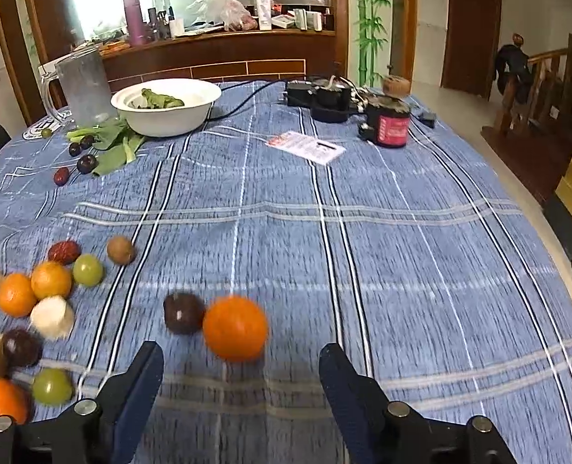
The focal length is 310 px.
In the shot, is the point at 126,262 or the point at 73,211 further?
the point at 73,211

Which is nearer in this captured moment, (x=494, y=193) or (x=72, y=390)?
(x=72, y=390)

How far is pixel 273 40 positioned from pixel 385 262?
963 millimetres

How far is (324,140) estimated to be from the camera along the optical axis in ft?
1.200

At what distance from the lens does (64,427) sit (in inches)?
1.96

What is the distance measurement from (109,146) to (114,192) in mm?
153

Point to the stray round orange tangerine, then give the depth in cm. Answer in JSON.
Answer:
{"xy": [235, 328], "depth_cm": 14.3}

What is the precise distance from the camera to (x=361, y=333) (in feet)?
0.568

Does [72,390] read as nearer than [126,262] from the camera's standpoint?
Yes

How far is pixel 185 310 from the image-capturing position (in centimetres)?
16.0

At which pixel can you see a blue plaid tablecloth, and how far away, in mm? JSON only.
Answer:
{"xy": [394, 272], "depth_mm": 209}

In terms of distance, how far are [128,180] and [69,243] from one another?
0.301 ft

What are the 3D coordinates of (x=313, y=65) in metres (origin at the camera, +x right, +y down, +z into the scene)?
(0.114, -0.588, 0.965)

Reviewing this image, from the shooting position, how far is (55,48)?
0.882 m

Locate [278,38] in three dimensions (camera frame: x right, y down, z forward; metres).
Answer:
(0.000, -0.662, 0.891)

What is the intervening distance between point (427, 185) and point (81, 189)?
36.8 cm

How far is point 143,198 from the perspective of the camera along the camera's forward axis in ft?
0.869

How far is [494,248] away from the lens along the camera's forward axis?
0.726 feet

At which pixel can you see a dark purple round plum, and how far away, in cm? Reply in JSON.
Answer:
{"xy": [184, 312], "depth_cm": 15.9}

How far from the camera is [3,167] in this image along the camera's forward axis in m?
0.359
